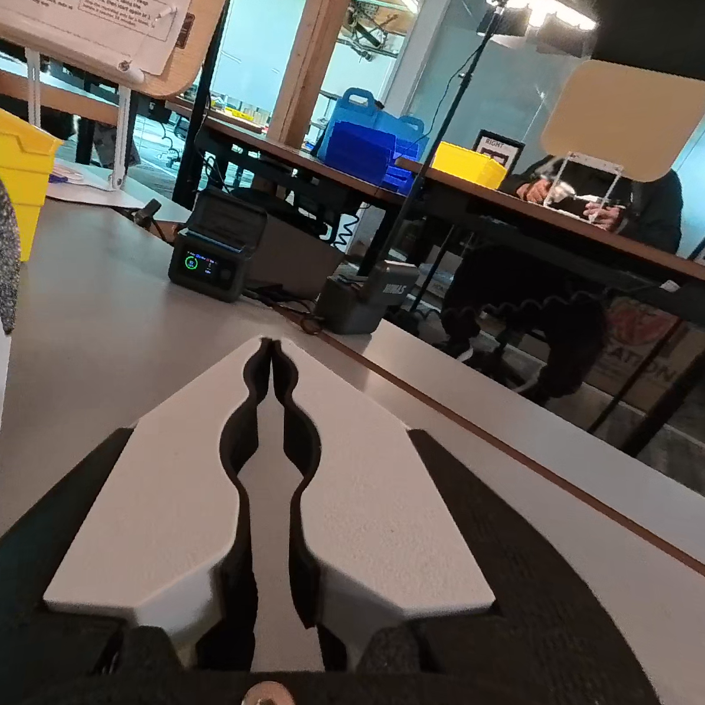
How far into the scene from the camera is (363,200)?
1942 mm

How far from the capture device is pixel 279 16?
4.182 metres

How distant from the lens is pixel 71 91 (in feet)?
2.340

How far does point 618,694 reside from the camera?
0.059m

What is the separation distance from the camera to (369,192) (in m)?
1.737

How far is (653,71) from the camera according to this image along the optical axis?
55.22 inches

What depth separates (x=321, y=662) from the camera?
17.5 cm

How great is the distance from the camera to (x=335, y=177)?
1.795 m

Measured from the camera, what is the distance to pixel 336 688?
0.164 ft
